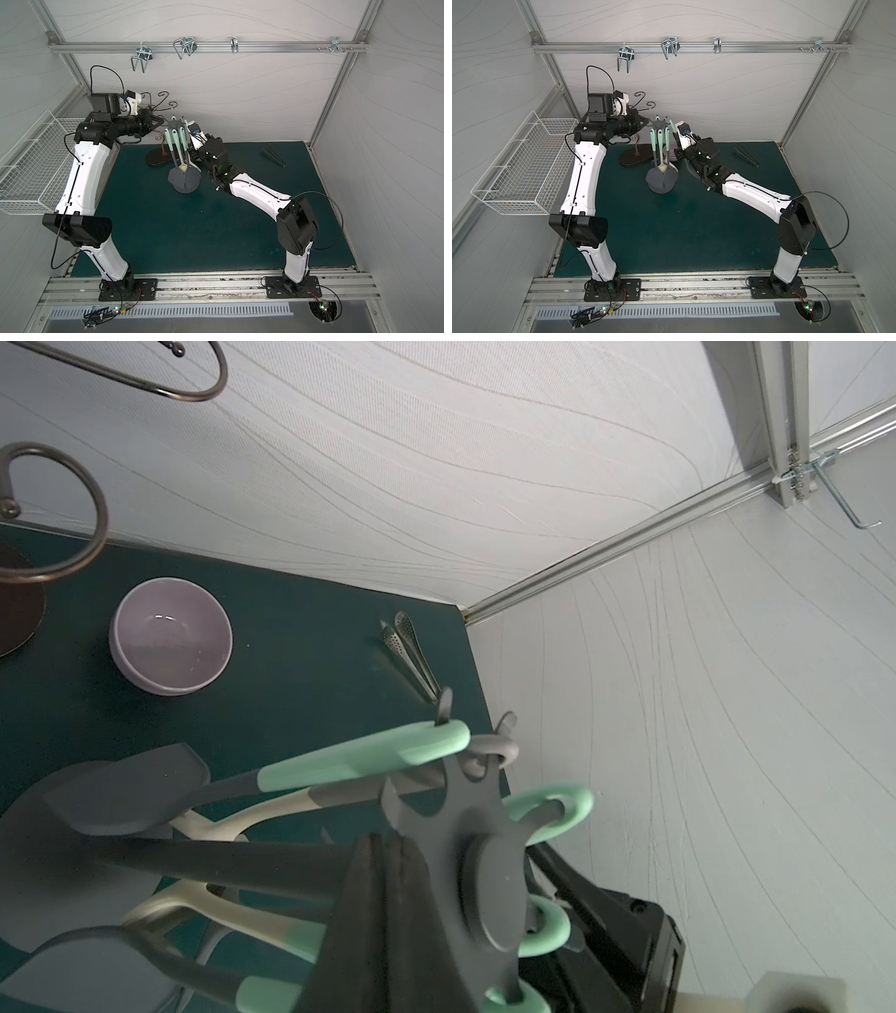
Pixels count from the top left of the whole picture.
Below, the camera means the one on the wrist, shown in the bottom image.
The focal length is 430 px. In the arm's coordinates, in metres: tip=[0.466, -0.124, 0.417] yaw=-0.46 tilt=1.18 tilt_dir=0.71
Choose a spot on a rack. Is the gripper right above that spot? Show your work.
Rack: at (483, 868)
Where the gripper would land: (53, 892)
Error right in the picture ≈ 0.032 m
Error up in the picture ≈ 0.000 m
Picture right, in the arm's axes = (cos(yaw), sin(yaw)) = (cos(-0.46), sin(-0.46)) = (0.896, -0.444)
Picture up, in the arm's axes = (-sin(yaw), cos(yaw)) = (0.444, 0.896)
Move = error right · picture right + error up · picture up = 0.032 · (0.896, -0.444) + 0.000 · (0.444, 0.896) = (0.029, -0.014) m
Target = tip + move = (0.466, -0.124) + (0.029, -0.014) = (0.495, -0.138) m
Length of the move = √(0.029² + (-0.014)²) = 0.032 m
Lined up (within 0.02 m)? 0.032 ≥ 0.02, so no
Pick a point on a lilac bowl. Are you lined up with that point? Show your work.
Lilac bowl: at (154, 678)
Where the gripper would land: (53, 892)
Error right in the picture ≈ 0.023 m
Error up in the picture ≈ 0.178 m
Picture right, in the arm's axes = (cos(yaw), sin(yaw)) = (cos(-0.46), sin(-0.46)) = (0.896, -0.444)
Picture up, in the arm's axes = (-sin(yaw), cos(yaw)) = (0.444, 0.896)
Move = error right · picture right + error up · picture up = 0.023 · (0.896, -0.444) + 0.178 · (0.444, 0.896) = (0.100, 0.149) m
Target = tip + move = (0.466, -0.124) + (0.100, 0.149) = (0.566, 0.025) m
Length of the move = √(0.100² + 0.149²) = 0.179 m
Lined up (within 0.02 m)? 0.179 ≥ 0.02, so no
